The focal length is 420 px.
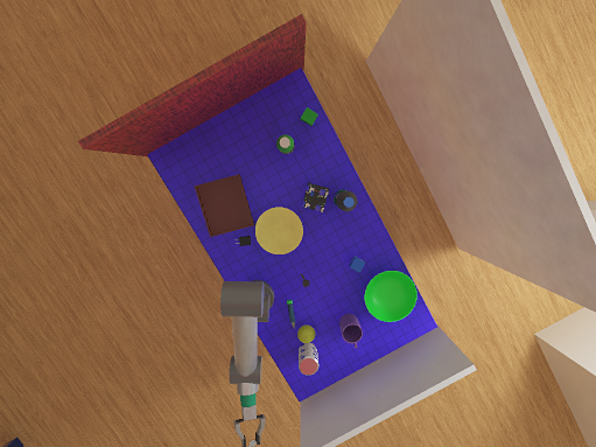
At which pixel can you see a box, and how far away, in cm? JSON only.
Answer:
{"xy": [315, 197], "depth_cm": 138.3}

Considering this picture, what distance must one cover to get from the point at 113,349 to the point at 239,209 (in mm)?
1252

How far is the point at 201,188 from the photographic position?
4.618ft

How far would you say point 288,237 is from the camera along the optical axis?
1.424 metres

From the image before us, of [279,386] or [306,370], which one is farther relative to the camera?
[279,386]

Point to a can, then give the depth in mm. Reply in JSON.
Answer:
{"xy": [308, 358], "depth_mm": 1349}

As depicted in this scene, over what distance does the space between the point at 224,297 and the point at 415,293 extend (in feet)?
2.256

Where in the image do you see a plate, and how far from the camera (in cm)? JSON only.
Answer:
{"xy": [279, 230], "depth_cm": 142.1}

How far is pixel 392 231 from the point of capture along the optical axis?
6.865ft

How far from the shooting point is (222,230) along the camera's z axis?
4.668 feet

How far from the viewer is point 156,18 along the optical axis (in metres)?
1.988

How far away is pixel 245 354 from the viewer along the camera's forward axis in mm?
1202

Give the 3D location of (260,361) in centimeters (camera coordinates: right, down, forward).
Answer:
(-11.8, 43.7, 132.9)

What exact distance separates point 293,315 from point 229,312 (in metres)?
0.456

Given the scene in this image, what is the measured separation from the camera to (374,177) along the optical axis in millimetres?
2063

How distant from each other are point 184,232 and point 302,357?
100.8 centimetres

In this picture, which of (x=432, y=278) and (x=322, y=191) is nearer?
(x=322, y=191)

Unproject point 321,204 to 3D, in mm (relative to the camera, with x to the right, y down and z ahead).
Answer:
(77, -60, 1386)

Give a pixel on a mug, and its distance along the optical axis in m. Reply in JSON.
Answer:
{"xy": [351, 330], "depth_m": 1.460}

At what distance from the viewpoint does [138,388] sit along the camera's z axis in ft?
7.178

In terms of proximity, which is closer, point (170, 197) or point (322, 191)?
point (322, 191)
